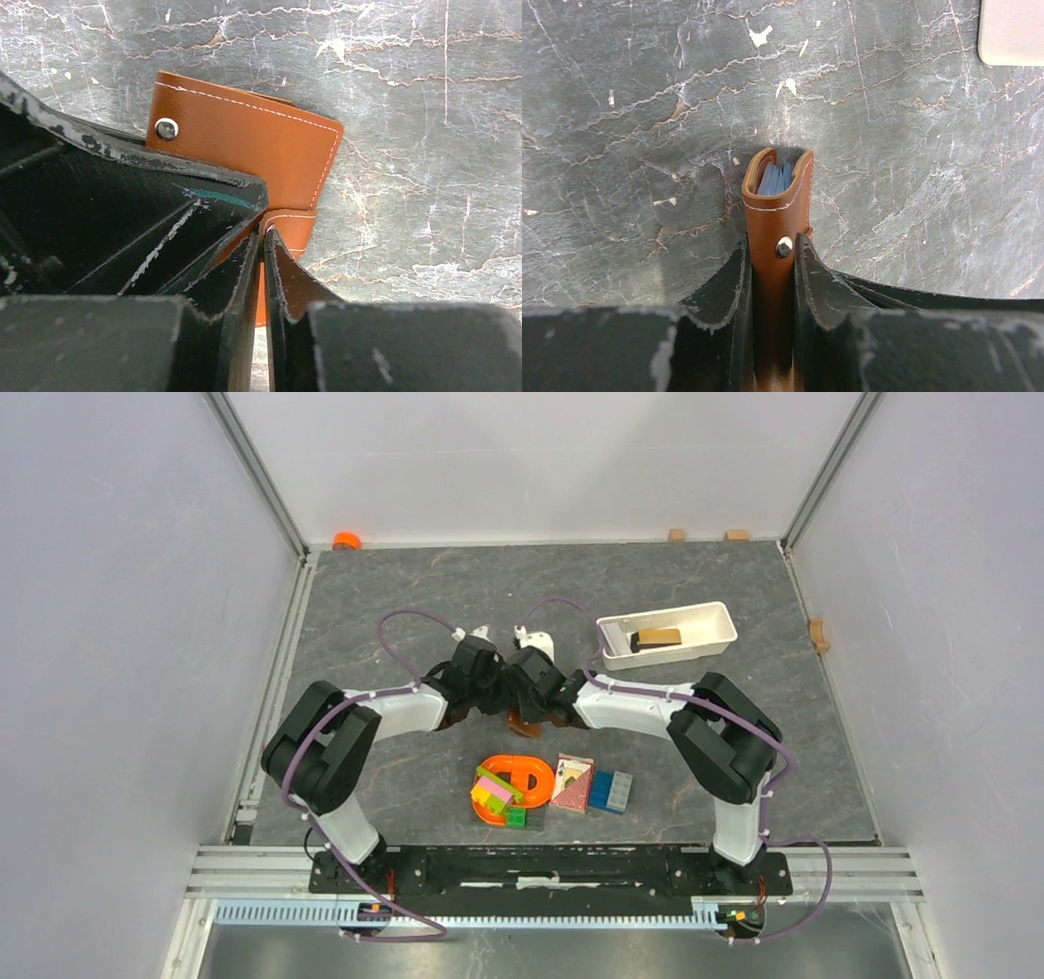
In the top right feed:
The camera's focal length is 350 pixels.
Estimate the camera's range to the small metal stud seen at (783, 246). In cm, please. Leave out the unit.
10
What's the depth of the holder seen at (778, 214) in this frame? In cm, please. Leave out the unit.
10
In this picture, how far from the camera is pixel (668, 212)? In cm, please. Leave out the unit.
14
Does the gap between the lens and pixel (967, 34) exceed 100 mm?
Yes
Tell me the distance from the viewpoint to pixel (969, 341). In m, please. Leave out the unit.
0.03
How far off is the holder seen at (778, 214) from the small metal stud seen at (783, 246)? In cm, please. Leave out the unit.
1
